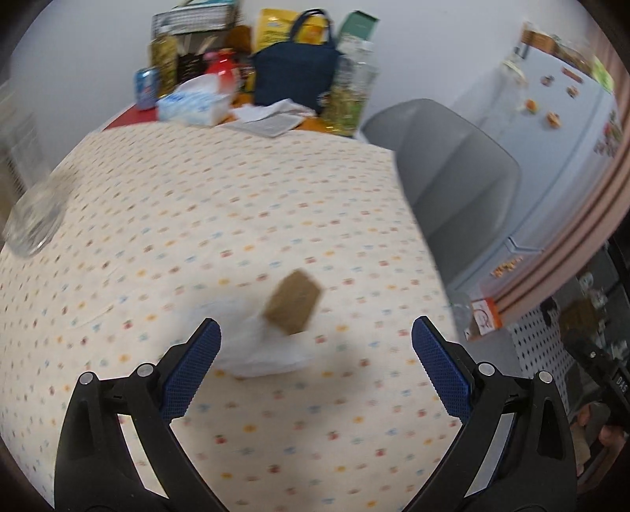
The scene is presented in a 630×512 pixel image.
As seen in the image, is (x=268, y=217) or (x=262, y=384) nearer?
(x=262, y=384)

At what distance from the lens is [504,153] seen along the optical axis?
438mm

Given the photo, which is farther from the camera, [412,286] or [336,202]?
[336,202]

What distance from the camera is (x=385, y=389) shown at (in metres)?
0.187

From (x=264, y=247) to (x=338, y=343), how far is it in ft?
0.406

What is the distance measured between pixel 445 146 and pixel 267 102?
0.476 m

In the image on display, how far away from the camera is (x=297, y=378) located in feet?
0.587

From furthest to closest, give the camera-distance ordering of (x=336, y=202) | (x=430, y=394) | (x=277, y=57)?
1. (x=277, y=57)
2. (x=336, y=202)
3. (x=430, y=394)

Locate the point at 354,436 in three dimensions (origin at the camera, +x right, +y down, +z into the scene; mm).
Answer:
(32, 151, 155)

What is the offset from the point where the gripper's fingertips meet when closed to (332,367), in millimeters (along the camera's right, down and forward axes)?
(16, 64, 61)

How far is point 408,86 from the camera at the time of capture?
756 millimetres

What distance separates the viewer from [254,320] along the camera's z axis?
0.638 ft

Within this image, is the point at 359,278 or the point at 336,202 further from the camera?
the point at 336,202

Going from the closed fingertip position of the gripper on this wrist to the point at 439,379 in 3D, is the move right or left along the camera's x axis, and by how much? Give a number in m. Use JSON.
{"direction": "right", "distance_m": 0.049}

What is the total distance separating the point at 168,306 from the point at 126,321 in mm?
47

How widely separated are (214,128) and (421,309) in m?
0.456

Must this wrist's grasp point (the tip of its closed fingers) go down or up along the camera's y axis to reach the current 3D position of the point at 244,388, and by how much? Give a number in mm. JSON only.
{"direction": "down", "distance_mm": 72}

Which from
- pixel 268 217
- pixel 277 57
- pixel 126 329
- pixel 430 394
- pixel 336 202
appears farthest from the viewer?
pixel 277 57

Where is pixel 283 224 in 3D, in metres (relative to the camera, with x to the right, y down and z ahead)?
(-0.036, -0.033, 0.281)

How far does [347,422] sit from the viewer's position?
0.533ft

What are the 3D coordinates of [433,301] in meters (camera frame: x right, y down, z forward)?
(0.144, 0.059, 0.266)

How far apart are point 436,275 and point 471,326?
1.137 m

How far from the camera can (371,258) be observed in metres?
0.282

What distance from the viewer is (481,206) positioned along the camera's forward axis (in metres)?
0.460

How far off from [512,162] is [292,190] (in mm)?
550

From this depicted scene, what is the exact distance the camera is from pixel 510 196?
40.7cm

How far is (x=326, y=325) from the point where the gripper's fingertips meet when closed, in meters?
0.092
